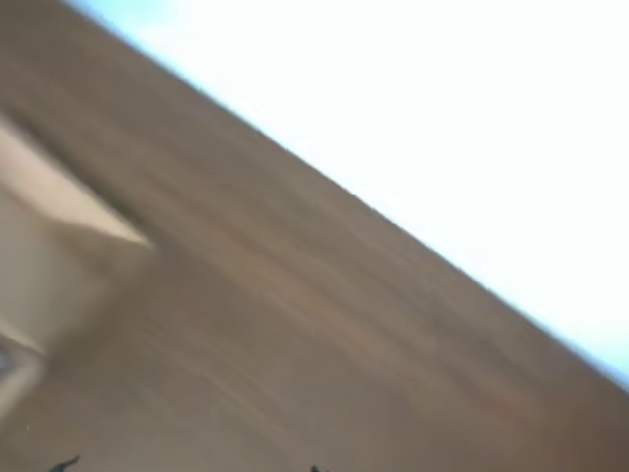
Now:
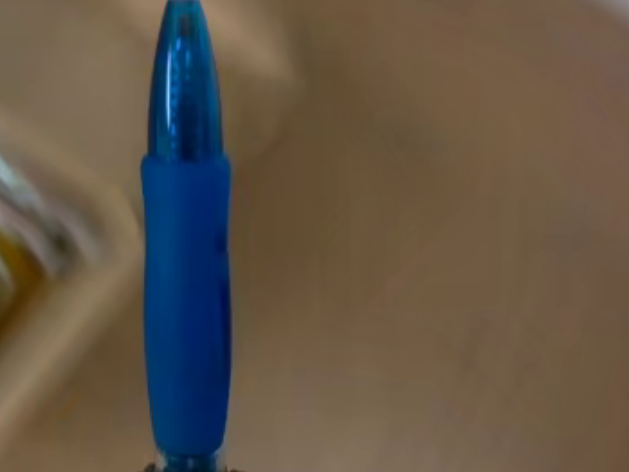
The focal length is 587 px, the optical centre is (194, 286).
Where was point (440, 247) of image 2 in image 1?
[230, 381]
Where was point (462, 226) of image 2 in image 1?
[244, 367]
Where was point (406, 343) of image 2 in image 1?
[208, 445]
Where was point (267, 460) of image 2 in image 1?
out of view
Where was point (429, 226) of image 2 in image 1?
[224, 367]
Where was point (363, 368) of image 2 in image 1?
[179, 462]
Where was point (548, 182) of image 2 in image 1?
[297, 342]
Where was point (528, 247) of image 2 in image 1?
[285, 383]
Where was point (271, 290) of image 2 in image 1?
[119, 407]
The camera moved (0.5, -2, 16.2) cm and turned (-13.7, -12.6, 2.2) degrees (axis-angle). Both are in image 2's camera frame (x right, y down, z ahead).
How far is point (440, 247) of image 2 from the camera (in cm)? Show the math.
Match in image 1: (230, 381)
Lens distortion: small
With the camera's turn undone = (230, 381) rotated by (13.7, 12.6, -2.2) degrees = (364, 236)
Shift in x = 364 - 440 = -76 px
Pixels from centre = 364 - 194 = 170 px
Depth = (focal length · move right - pixels from centre · move ahead) / shift = (587 · 0.5 - 170 · 16.2) / (-76) = (293.5 - 2754) / (-76) = -2460.5 / (-76) = 32.4 cm
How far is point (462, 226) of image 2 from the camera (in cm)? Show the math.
Match in image 1: (244, 367)
Lens distortion: small
With the camera's turn undone = (244, 367) rotated by (13.7, 12.6, -2.2) degrees = (379, 221)
Shift in x = 379 - 462 = -83 px
Pixels from centre = 379 - 194 = 185 px
Depth = (focal length · move right - pixels from centre · move ahead) / shift = (587 · 0.5 - 185 · 16.2) / (-83) = (293.5 - 2997) / (-83) = -2703.5 / (-83) = 32.6 cm
